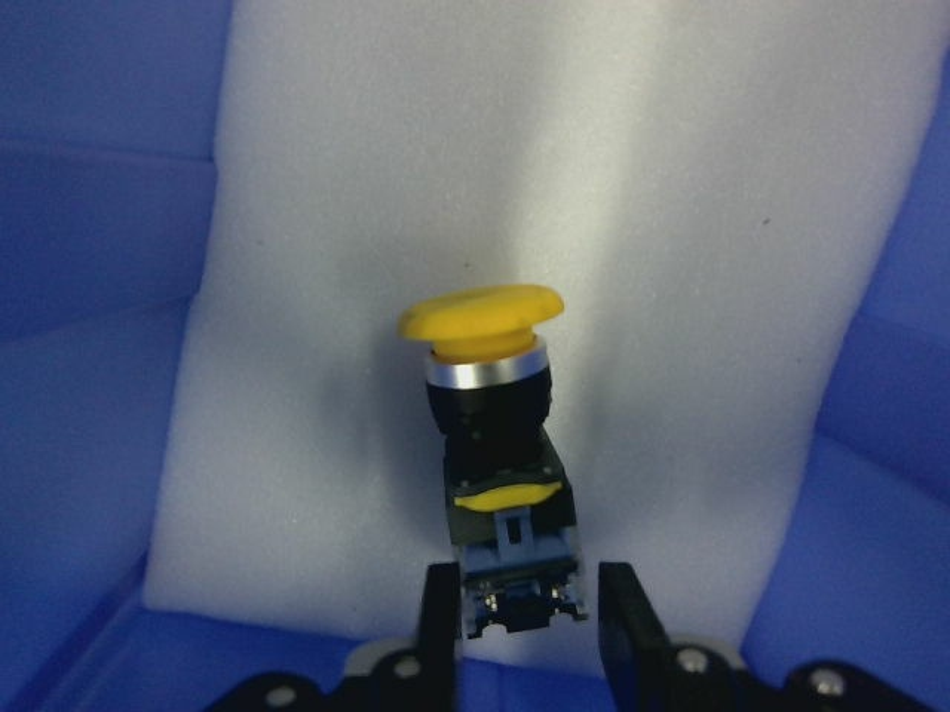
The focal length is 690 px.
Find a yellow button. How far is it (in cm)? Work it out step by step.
Location: (472, 325)
Endpoints: (403, 336), (559, 313)
Size in pixels = √((559 - 403)² + (336 - 313)²) = 158 px
Physical size ≈ 3.6 cm
Distance = focal length × physical size / size in pixels = 690 × 3.6 / 158 = 15.7 cm
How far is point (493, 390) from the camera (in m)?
0.152
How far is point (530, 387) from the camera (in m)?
0.154
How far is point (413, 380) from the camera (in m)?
0.184
